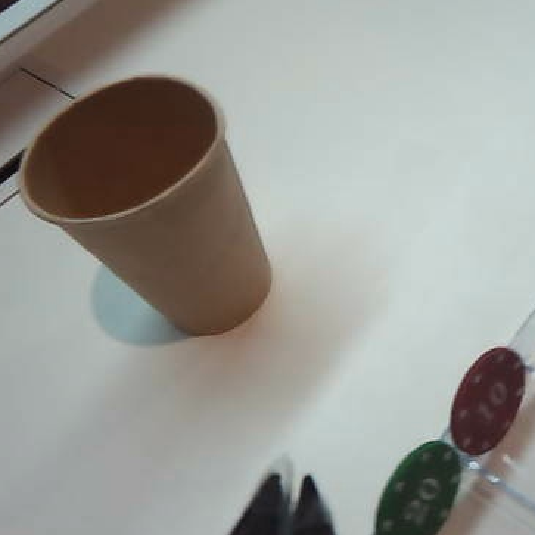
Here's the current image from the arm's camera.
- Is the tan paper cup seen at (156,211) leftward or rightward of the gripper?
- The tan paper cup seen at (156,211) lies to the gripper's left.
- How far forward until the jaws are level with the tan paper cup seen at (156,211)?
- The axial distance from the jaws to the tan paper cup seen at (156,211) is 130 millimeters.
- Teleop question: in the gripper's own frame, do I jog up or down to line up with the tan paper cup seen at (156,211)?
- In the tool frame, the vertical direction toward the tan paper cup seen at (156,211) is down.
